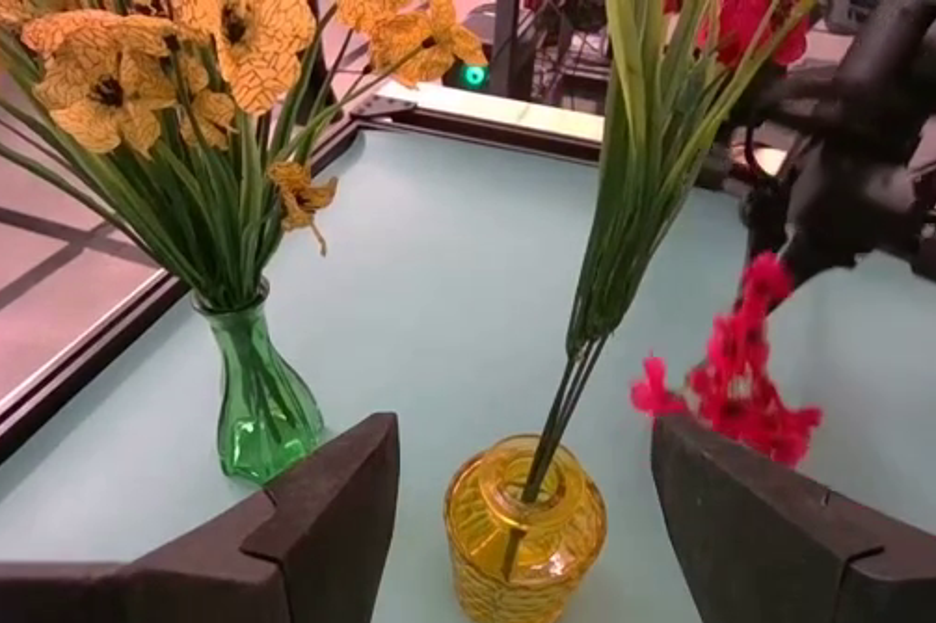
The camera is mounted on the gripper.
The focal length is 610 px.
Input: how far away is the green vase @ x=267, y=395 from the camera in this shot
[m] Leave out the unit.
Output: 0.328
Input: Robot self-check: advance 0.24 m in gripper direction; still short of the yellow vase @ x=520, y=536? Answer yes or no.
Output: no
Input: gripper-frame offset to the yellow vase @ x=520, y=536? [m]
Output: right 0.006, down 0.101, forward 0.103
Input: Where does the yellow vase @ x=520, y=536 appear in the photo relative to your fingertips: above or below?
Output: below
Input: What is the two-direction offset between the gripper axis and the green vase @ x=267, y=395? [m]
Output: left 0.126, down 0.085
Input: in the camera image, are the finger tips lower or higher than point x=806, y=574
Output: higher
